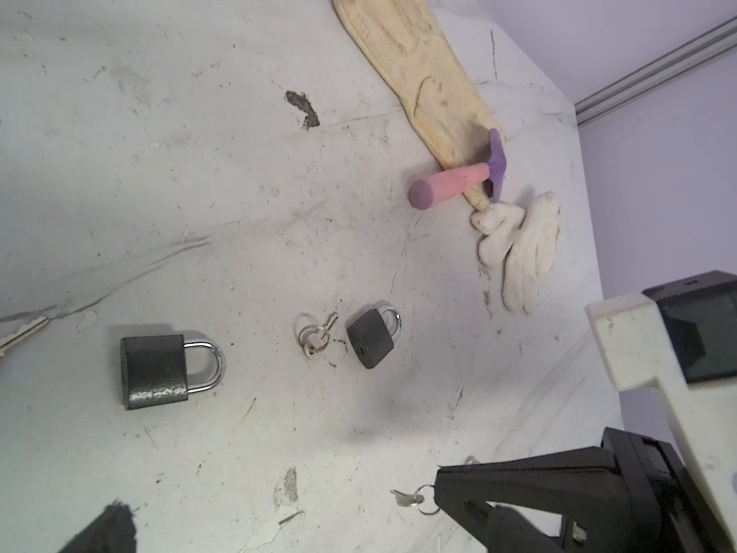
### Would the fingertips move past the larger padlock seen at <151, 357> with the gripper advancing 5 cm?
no

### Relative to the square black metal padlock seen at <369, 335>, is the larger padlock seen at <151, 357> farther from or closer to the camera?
closer

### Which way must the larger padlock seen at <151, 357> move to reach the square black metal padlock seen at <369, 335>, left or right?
right

